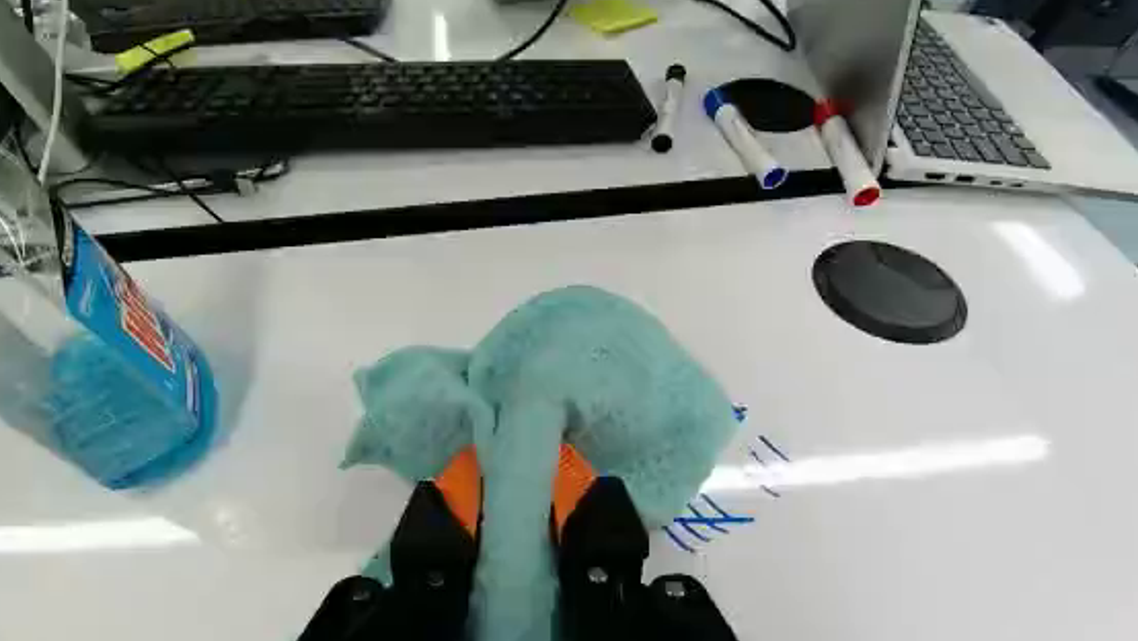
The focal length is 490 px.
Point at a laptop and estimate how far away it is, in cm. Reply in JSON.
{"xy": [952, 99], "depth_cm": 40.5}
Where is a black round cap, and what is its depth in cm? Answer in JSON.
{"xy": [884, 288], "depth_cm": 30.7}
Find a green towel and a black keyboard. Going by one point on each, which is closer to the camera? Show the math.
Green towel: pixel (578, 366), depth ≈ 15.9 cm
Black keyboard: pixel (518, 103), depth ≈ 38.4 cm
Compare the depths: 15.9 < 38.4
Closer to the camera: green towel
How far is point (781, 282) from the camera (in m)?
0.317
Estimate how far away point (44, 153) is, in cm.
32.9
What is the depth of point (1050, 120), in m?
0.389
